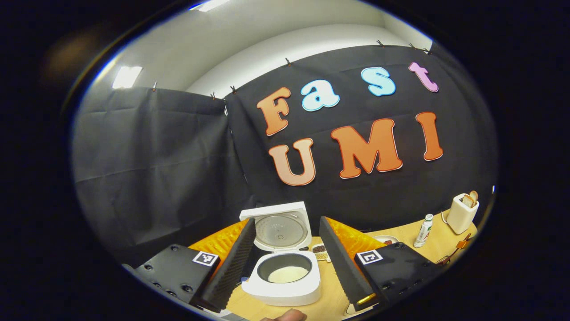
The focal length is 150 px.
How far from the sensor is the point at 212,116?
1.045 m

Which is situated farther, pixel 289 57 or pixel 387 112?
pixel 289 57

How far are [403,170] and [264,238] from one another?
2.421 feet

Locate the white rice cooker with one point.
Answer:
(285, 285)

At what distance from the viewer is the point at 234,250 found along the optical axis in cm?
8.4

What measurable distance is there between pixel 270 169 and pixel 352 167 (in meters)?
0.565

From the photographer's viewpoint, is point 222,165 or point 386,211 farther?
point 222,165

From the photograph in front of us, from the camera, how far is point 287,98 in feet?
2.801

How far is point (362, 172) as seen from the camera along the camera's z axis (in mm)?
656

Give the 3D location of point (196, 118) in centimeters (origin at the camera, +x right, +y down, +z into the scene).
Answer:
(-67.4, -38.2, 88.8)

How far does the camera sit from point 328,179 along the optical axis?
2.509 ft

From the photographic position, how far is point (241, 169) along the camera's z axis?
113.5 cm

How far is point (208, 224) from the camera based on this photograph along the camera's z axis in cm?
69.8

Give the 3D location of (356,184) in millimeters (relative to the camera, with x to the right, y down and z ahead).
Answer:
(383, 135, 681)

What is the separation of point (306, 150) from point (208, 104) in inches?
38.29

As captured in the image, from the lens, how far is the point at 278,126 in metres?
0.922

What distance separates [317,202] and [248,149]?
0.697 meters
